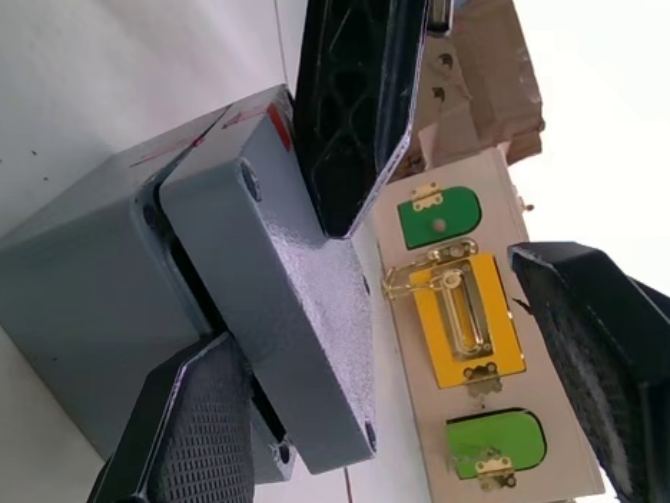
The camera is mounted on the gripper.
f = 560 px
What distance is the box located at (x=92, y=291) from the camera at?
Maybe 0.095 meters.

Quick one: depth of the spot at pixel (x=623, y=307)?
Depth: 0.070 meters.

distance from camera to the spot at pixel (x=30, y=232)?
0.096 meters.

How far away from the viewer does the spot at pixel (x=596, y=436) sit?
The depth is 0.075 meters.

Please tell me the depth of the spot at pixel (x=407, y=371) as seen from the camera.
Looks like 0.472 meters.

